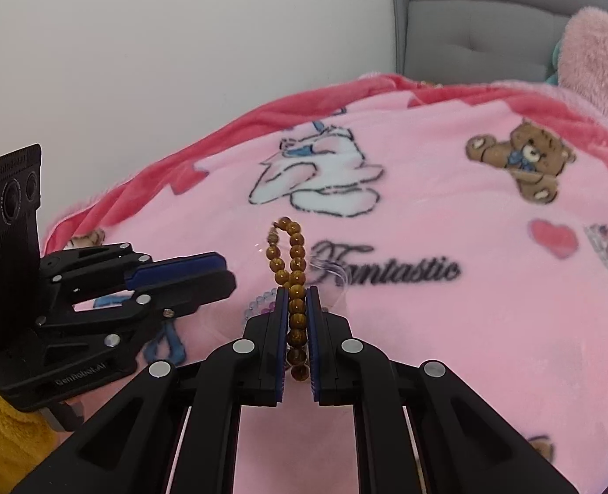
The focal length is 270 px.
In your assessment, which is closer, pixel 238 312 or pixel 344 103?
pixel 238 312

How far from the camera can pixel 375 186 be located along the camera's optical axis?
339 millimetres

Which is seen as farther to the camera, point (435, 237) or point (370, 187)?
point (370, 187)

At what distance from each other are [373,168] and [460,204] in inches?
5.17

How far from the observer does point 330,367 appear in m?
0.078

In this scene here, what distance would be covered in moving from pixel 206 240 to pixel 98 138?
49.5cm

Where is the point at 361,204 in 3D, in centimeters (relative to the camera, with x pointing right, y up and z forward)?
(7.1, 5.2, 32.6)

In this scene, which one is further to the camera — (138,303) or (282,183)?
(282,183)

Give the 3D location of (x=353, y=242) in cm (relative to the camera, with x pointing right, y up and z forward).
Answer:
(5.4, 0.5, 29.1)

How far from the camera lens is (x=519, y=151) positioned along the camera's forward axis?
334mm

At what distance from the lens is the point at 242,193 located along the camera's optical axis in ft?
1.307

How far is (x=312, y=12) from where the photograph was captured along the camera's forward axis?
0.594 m

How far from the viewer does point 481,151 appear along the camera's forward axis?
366 millimetres

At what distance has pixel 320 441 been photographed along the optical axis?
17.0 cm

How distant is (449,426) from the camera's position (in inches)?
1.88

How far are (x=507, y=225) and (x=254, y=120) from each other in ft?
1.739

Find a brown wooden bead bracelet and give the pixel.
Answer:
[292, 260]

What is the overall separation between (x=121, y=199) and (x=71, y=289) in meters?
0.416
